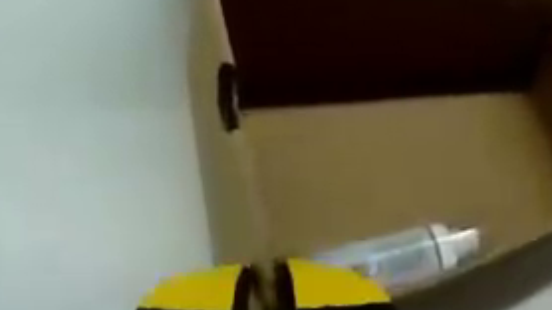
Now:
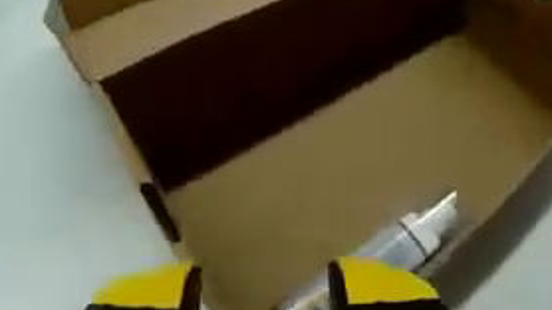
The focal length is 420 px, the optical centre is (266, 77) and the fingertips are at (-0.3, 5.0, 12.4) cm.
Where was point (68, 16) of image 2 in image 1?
out of view
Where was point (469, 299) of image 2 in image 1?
out of view
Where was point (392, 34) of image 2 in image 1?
[469, 66]
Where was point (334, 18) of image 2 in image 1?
[433, 20]
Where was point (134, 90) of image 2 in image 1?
out of view
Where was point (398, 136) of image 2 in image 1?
[445, 155]
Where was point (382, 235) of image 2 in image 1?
[413, 233]
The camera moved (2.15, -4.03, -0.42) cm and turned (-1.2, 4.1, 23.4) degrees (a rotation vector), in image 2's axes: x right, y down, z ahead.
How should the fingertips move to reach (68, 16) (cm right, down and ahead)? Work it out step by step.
Match in image 1: out of view, so can't triangulate
Depth by eye ≈ 30.9 cm
Right of the camera ≈ -15.9 cm
Down from the camera ≈ -4.9 cm
From the fingertips = (right, down, depth) − fingertips = (-15.9, -4.9, 30.9) − (-0.3, 5.0, 12.4) = (-15.6, -9.9, 18.5) cm
Between the fingers? no
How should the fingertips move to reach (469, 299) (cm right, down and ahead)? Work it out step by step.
Match in image 1: out of view, so can't triangulate
Depth by eye ≈ 19.9 cm
Right of the camera ≈ 11.9 cm
Down from the camera ≈ 12.9 cm
From the fingertips = (right, down, depth) − fingertips = (11.9, 12.9, 19.9) − (-0.3, 5.0, 12.4) = (12.2, 7.9, 7.5) cm
Between the fingers? no
